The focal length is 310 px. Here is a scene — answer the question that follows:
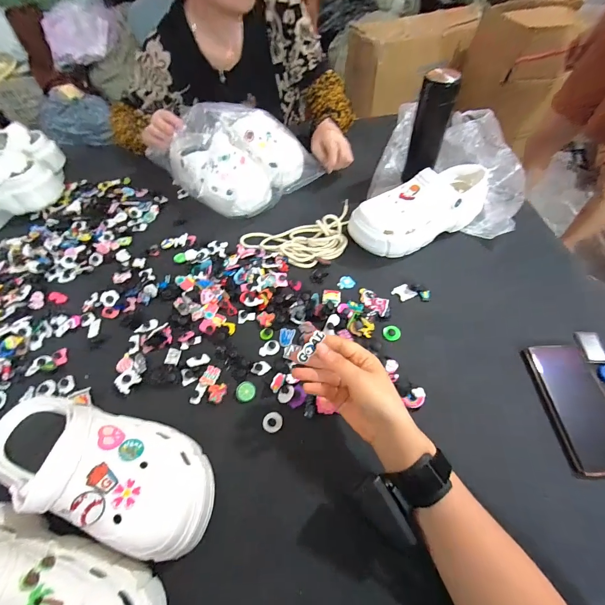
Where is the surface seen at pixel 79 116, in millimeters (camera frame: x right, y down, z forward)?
(-1469, -1224, 2059)

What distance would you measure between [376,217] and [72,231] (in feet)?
1.928

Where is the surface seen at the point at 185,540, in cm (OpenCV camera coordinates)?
(-11.4, 23.2, 30.4)

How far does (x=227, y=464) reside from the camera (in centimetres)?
39.5

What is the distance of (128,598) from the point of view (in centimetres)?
27.9

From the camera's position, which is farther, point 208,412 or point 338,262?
point 338,262

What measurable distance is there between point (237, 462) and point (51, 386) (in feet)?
0.976

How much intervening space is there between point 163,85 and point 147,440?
82.2 cm

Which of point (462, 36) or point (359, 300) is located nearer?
point (359, 300)

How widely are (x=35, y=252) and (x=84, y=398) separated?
350 millimetres

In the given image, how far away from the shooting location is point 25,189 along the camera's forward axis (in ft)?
2.073

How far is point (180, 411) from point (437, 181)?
0.524m

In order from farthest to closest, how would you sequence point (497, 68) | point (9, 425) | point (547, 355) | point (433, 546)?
point (497, 68)
point (547, 355)
point (9, 425)
point (433, 546)

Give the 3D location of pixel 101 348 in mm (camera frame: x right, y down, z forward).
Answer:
(-313, 71, 487)

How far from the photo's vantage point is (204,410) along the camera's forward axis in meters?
0.424

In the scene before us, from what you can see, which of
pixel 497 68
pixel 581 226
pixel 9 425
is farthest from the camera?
pixel 497 68

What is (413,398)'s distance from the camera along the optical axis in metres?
0.412

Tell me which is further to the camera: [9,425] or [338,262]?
[338,262]

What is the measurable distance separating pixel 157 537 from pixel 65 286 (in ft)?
1.538

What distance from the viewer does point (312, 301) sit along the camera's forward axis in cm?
50.9

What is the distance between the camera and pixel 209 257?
569 millimetres

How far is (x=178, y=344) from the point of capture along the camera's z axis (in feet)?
1.580

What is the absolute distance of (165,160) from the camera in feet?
2.133
